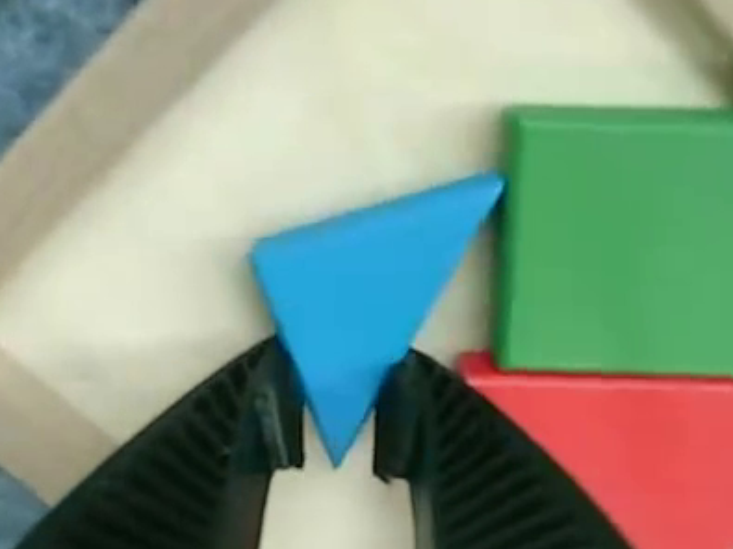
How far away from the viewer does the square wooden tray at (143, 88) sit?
10.1 cm
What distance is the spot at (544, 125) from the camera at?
9.8 cm
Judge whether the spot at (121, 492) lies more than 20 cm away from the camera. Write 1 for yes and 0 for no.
0
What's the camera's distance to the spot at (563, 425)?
11.5 cm
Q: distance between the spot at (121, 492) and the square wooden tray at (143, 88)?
4.7 cm
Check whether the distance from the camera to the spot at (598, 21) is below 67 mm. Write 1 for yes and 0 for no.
0
